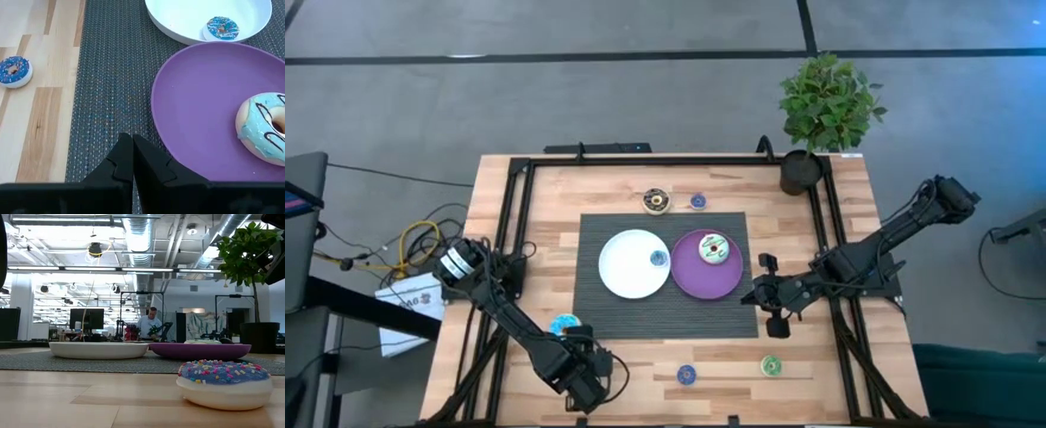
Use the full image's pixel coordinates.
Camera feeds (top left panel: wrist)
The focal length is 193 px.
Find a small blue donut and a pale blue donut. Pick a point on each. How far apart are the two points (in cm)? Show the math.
Small blue donut: at (222, 26), depth: about 28.1 cm
Pale blue donut: at (273, 128), depth: about 20.0 cm
Offset across the image: about 14.1 cm
Depth offset = 28.1 - 20.0 = 8.1 cm
Total distance = sqrt(offset across the image^2 + depth offset^2) = sqrt(14.1^2 + 8.1^2) = 16.3 cm
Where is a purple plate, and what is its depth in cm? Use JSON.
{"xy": [202, 113], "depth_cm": 24.0}
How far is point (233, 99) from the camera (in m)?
0.248
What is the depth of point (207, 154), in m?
0.217
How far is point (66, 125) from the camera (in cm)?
24.4
